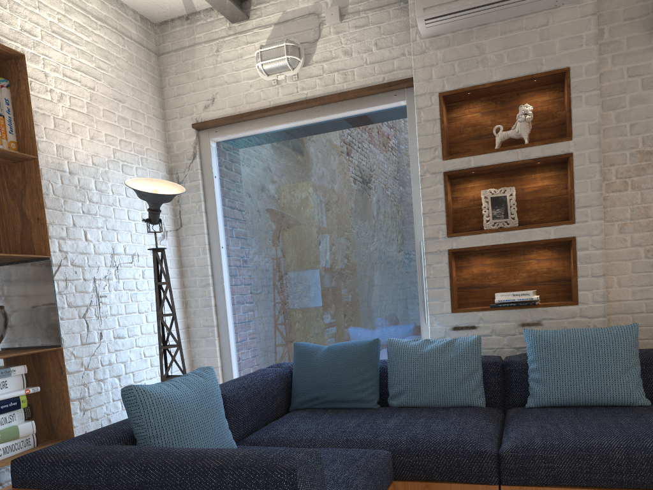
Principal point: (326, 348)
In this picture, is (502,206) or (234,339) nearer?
(502,206)

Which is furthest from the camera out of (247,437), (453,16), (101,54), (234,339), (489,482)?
(234,339)

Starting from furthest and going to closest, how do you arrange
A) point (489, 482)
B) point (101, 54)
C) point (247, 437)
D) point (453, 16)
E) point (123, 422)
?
point (101, 54) > point (453, 16) > point (247, 437) > point (489, 482) > point (123, 422)

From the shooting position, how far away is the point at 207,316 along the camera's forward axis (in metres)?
4.04

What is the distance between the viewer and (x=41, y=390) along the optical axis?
2.55 meters

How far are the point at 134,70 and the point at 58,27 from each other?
0.63 meters

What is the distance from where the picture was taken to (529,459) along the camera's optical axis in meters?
2.20

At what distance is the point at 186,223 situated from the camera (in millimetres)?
4008

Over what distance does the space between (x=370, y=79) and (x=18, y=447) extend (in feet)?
9.30

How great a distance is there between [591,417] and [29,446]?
2.45 m

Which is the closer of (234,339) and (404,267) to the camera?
(404,267)

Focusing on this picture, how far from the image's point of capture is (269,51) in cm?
347

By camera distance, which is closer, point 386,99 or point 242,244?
point 386,99

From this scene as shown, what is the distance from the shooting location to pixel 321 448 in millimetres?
2405

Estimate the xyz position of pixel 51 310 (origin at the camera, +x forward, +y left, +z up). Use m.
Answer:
(2.47, 1.22, 0.17)

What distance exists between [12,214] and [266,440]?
1.53m

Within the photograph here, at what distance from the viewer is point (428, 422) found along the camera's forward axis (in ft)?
8.64

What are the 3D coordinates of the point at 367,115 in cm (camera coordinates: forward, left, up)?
(358, -26, 150)

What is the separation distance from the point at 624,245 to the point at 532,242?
51 cm

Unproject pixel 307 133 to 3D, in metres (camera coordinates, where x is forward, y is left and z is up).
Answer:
(3.72, 0.13, 1.44)

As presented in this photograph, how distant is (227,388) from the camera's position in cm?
273

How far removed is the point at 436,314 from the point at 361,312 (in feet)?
1.99

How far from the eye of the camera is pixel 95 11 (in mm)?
3351
